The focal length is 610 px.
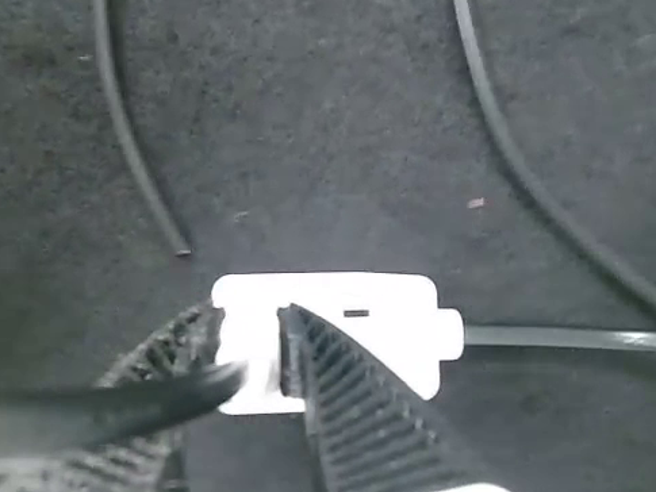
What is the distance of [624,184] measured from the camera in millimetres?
154

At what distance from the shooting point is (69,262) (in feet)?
0.48

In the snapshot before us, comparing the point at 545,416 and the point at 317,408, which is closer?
the point at 317,408

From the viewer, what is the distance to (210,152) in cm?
15.0

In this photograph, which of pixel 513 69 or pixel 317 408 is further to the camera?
pixel 513 69

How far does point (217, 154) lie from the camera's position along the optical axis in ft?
0.49

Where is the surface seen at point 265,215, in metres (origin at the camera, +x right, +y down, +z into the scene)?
(-0.015, -0.007, 0.150)

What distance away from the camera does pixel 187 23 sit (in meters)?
0.15

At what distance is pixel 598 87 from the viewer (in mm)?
155

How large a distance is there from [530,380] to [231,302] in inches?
2.92

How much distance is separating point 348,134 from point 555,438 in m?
0.09

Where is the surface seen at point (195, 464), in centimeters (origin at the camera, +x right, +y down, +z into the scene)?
(-3.2, 5.2, 14.6)

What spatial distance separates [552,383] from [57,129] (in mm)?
135

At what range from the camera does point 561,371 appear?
0.495ft

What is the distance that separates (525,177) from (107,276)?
104mm

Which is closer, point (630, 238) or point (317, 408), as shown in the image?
point (317, 408)

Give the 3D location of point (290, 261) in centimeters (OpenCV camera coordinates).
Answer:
(-0.9, 0.4, 15.0)

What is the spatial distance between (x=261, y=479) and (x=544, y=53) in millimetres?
124

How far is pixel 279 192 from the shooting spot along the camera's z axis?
15.0 cm

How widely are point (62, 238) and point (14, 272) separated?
0.047 feet

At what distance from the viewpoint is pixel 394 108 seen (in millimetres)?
153
